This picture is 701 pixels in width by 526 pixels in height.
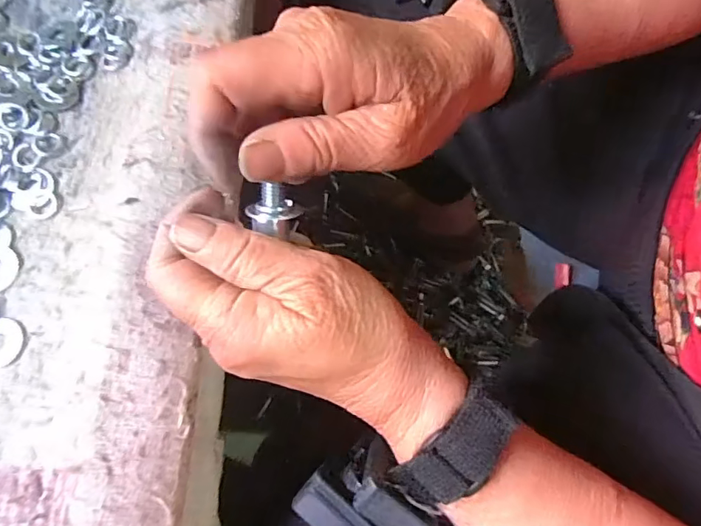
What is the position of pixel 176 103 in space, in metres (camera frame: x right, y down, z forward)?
(-0.086, -0.080, 0.258)

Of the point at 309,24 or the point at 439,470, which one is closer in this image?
the point at 309,24

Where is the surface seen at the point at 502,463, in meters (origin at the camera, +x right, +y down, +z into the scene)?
(0.059, 0.077, 0.187)

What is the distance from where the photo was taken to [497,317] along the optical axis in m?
0.677

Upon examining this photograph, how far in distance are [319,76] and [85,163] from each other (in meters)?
0.153

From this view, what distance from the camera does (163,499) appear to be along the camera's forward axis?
0.211 m

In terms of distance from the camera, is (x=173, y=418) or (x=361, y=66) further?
(x=173, y=418)

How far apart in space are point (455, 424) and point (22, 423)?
182mm

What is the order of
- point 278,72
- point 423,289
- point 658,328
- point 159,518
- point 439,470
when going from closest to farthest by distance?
point 278,72, point 439,470, point 159,518, point 658,328, point 423,289

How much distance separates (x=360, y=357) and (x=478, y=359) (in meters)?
0.522

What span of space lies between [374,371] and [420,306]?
1.592 ft

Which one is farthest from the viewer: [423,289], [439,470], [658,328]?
[423,289]

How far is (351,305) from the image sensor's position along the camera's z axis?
0.597 ft

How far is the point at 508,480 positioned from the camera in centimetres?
18.7

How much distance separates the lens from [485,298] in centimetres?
67.7

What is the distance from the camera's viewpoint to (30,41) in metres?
0.280

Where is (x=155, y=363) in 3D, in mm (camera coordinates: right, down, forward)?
(-84, 43, 224)

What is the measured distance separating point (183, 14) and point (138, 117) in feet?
0.214

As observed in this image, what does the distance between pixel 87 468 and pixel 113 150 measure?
147 millimetres

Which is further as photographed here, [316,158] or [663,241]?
[663,241]

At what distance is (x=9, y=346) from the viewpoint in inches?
9.17

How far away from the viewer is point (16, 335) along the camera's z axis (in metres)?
0.235

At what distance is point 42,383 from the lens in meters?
0.228
